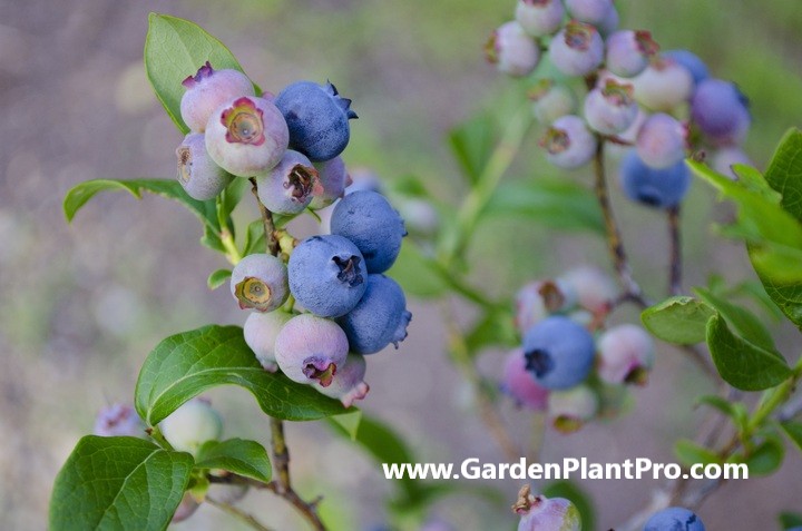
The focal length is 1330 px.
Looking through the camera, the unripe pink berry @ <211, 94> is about 222mm away.
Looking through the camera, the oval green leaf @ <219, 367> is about 235mm away.
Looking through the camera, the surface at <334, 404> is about 239mm away.
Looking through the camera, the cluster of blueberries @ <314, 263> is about 217mm away.
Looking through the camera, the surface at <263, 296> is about 224mm away.
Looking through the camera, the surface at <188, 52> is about 240mm away.
